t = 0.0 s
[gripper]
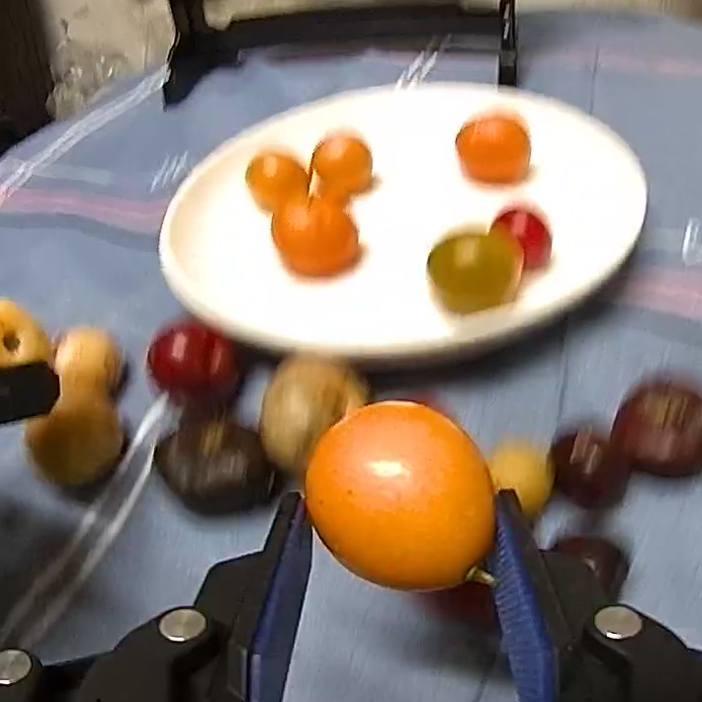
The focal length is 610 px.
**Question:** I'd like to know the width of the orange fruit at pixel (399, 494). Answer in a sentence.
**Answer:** The width of the orange fruit at pixel (399, 494) is 1.4 inches.

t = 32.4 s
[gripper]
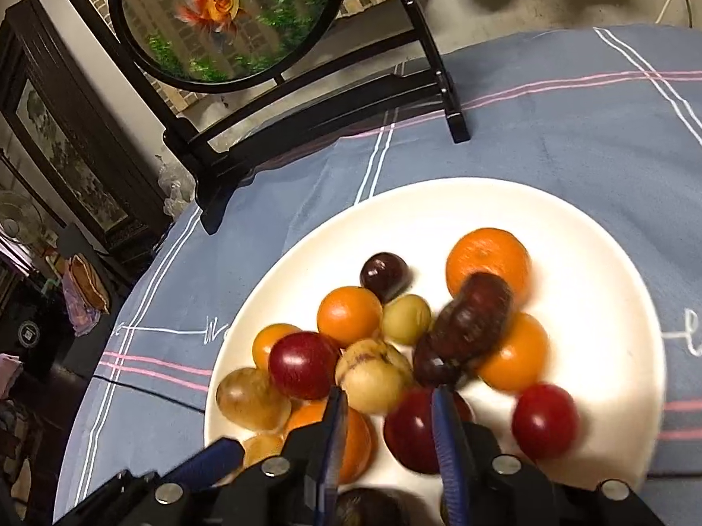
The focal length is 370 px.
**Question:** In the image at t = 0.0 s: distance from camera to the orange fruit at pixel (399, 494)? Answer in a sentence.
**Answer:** From where the picture was taken, the orange fruit at pixel (399, 494) is about 4.1 inches away.

